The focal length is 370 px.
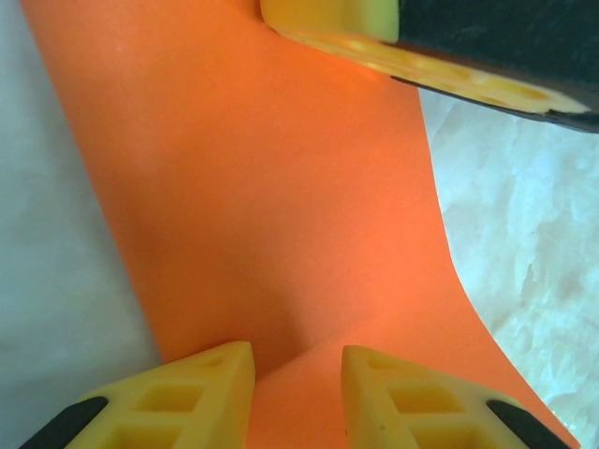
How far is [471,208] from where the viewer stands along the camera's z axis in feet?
0.43

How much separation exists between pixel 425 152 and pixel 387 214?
0.02 metres

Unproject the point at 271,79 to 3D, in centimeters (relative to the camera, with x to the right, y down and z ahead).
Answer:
(-0.5, -3.3, 8.3)

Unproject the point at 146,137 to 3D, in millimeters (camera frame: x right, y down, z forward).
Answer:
(-29, -18, 72)

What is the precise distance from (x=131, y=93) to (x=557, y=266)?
0.633ft

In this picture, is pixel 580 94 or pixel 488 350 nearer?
pixel 580 94

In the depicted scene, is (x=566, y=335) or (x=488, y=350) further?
(x=566, y=335)

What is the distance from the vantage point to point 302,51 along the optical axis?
85 millimetres

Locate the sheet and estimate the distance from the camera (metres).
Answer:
[272,207], 0.089 metres

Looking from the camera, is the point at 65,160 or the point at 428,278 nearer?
the point at 65,160

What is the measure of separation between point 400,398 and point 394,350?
5.4 cm

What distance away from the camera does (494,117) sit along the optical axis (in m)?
0.13

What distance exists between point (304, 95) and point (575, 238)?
0.17 m

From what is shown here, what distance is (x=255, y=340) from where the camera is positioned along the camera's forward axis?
0.308 feet

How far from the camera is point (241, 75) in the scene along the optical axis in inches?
3.11

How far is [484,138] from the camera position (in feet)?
0.42

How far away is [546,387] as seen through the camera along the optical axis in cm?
19.2

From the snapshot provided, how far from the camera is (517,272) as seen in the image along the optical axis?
156 mm
